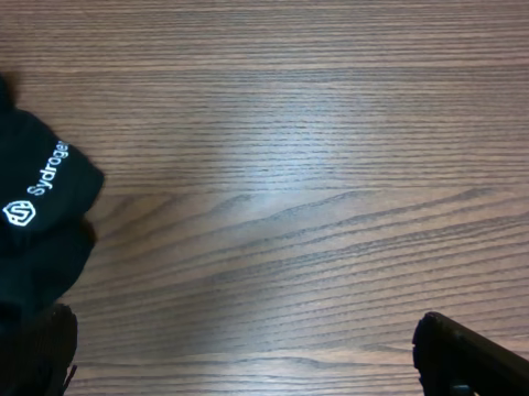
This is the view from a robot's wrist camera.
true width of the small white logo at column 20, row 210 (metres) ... 0.017
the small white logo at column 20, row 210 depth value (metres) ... 0.214
